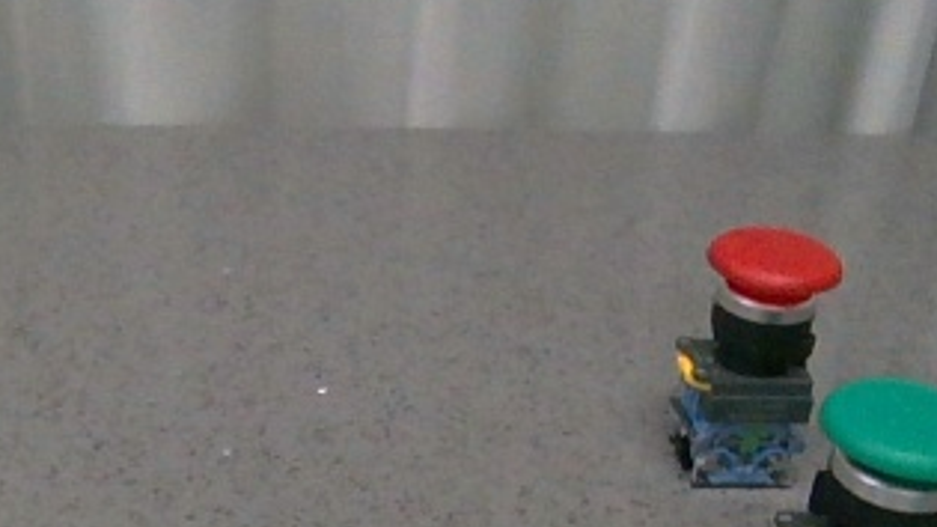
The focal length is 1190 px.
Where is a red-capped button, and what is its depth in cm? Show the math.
Pixel: (771, 263)
Endpoints: (712, 266), (840, 266)
Size in pixels = 840 - 712 = 128 px
Real size ≈ 3.6 cm
Distance from the camera = focal length * real size / size in pixels = 1190 * 3.6 / 128 = 33.5 cm
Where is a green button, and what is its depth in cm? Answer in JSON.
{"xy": [911, 433], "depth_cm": 26.9}
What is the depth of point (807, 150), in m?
0.66
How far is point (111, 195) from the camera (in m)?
0.59
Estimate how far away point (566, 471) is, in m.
0.38
